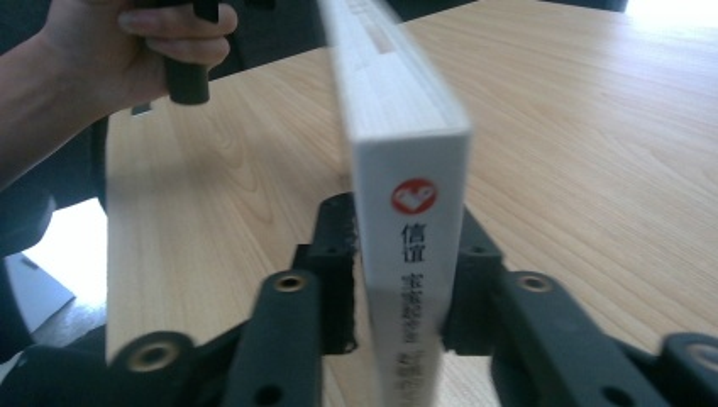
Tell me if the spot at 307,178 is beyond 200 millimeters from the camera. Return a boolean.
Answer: true
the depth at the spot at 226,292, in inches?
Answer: 7.7 inches
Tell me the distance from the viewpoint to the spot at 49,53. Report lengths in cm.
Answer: 20.2 centimeters
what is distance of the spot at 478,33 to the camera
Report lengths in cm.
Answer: 46.6 centimeters
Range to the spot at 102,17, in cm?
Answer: 18.8 centimeters
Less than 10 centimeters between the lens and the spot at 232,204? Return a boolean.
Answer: false
